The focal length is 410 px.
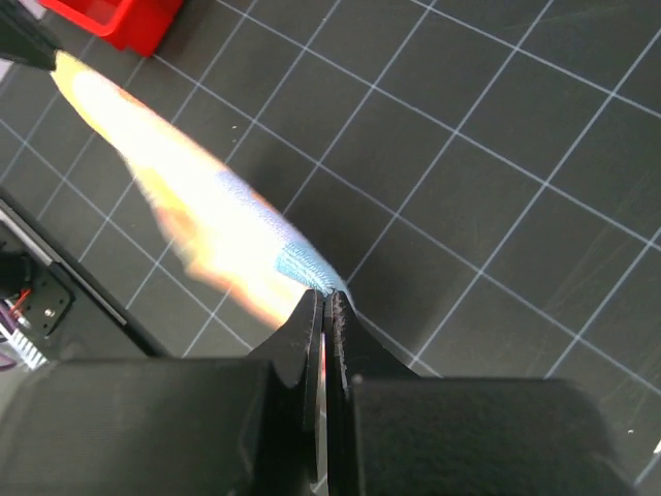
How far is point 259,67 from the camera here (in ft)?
1.66

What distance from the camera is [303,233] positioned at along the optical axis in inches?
18.23

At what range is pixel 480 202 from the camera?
41.3 cm

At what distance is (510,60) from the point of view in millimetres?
421

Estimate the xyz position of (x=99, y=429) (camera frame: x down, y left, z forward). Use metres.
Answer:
(0.014, 0.018, 0.031)

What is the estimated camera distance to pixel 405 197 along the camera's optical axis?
0.43 metres

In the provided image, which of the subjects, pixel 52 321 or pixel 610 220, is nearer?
pixel 610 220

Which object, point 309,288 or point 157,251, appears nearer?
point 309,288

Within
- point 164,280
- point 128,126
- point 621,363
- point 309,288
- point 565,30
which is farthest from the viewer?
point 164,280

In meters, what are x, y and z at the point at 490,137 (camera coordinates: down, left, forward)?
(-0.114, -0.164, 0.418)

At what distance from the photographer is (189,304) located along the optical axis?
49.3cm

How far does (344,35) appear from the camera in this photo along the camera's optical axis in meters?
0.48

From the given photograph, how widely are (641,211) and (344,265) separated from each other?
0.29 meters

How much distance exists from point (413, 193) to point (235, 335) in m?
0.26

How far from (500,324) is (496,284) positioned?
3.9 centimetres

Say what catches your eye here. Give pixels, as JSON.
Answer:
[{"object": "towel", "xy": [197, 217]}]

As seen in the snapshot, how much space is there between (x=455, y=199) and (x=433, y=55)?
0.17 meters

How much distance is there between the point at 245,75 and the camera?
50.9 cm
